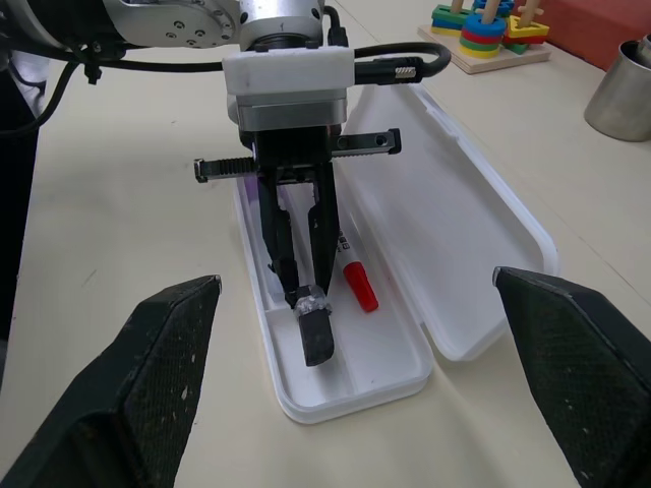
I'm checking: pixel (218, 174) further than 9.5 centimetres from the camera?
Yes
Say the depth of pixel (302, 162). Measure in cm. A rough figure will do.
Approximately 20 centimetres
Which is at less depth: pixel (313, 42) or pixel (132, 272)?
Pixel (313, 42)
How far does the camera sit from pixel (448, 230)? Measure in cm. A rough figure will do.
Approximately 23 centimetres
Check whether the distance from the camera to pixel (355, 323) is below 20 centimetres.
No
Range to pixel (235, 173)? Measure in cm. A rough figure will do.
Approximately 22 centimetres
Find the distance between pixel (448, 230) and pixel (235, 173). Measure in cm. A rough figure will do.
Approximately 13 centimetres
